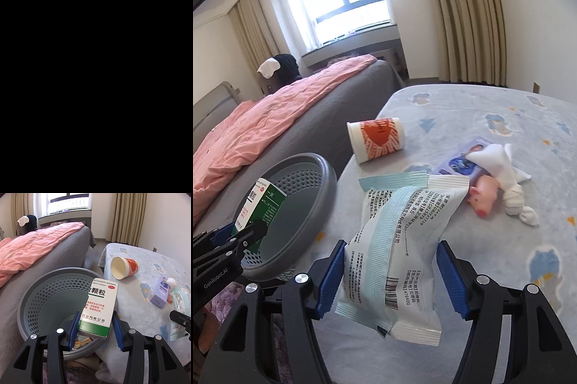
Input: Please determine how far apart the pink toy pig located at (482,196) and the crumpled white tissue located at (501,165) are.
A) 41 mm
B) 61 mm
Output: A
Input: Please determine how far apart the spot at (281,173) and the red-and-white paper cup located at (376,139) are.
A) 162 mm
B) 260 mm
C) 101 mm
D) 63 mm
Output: B
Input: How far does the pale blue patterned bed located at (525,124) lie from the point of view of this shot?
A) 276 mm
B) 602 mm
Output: A
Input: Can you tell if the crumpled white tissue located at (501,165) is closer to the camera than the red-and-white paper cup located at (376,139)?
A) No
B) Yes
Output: B
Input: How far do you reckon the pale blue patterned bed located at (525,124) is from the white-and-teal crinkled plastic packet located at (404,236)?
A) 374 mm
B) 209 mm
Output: A
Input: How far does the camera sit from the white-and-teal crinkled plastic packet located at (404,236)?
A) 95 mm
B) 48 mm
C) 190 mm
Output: A
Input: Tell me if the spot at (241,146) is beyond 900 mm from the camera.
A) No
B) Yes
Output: A
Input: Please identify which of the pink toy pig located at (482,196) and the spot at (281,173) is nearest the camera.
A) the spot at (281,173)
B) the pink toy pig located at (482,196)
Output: B
